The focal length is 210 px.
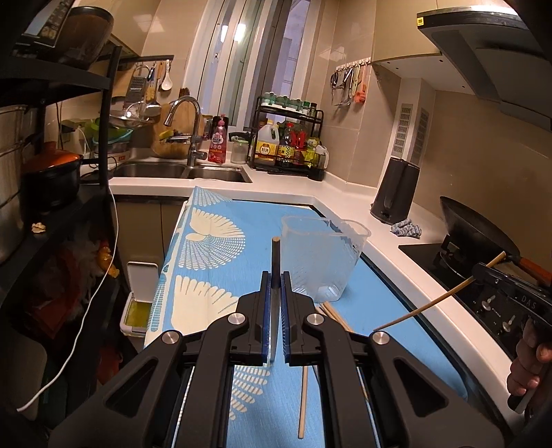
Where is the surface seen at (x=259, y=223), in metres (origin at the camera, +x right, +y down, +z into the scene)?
(-0.050, -0.002, 0.628)

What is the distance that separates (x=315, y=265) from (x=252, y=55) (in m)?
1.371

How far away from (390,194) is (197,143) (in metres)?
0.958

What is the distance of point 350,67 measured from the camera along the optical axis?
87.0 cm

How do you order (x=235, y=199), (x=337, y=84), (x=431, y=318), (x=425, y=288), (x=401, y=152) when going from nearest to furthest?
(x=431, y=318)
(x=425, y=288)
(x=235, y=199)
(x=401, y=152)
(x=337, y=84)

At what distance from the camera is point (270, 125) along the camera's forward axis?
3.538 feet

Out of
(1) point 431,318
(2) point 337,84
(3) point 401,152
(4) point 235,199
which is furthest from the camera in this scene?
(2) point 337,84

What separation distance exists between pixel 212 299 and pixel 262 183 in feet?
2.101

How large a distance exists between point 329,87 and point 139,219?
4.126ft

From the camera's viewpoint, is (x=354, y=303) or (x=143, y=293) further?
(x=143, y=293)

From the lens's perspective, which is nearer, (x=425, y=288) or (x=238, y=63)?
(x=425, y=288)

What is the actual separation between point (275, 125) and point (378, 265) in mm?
955

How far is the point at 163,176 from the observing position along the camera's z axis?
101.5 cm

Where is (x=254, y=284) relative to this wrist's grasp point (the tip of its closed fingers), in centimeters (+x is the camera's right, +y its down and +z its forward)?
(-4.3, 8.1, 26.6)

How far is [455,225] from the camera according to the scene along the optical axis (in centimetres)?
43.4

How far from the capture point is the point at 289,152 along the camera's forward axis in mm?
1154

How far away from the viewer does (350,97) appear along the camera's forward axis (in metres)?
0.900

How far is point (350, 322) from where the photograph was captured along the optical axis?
1.116ft

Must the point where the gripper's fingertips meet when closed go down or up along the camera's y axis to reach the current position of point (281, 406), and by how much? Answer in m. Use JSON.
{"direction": "down", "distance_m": 0.191}

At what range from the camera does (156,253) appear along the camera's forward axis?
770 mm

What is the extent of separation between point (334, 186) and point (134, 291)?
1.118 metres

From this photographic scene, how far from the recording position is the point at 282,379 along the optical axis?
0.749 feet

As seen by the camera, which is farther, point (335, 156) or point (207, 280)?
point (335, 156)

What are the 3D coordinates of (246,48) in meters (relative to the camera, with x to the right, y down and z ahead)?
(-0.196, -1.149, 1.026)

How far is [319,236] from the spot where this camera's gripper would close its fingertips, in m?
0.192

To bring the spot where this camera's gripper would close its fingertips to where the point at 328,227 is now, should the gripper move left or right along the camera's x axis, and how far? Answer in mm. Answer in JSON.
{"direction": "right", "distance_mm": 89}

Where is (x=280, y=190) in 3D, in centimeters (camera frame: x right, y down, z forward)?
(1.6, -13.7, 84.4)
